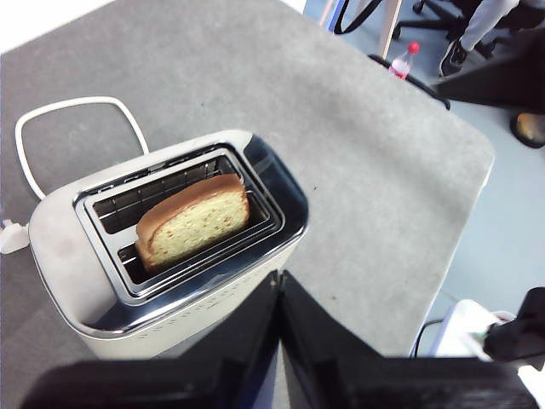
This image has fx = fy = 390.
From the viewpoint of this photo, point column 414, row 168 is 73 cm away.
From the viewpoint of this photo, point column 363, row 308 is 57 cm away.
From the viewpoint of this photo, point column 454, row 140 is 80 cm away.
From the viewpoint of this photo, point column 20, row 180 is 53 cm away.
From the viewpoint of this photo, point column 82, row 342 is 45 cm away.
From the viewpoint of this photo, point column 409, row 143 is 76 cm away.
